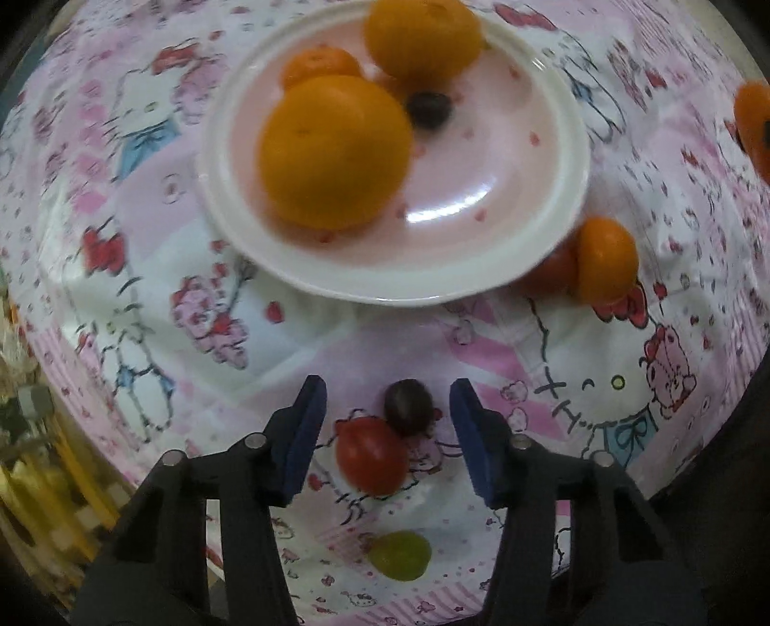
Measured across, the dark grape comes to two centimetres.
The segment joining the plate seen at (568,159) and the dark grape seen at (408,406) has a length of fourteen centimetres.
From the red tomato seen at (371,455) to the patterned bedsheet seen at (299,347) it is six centimetres.
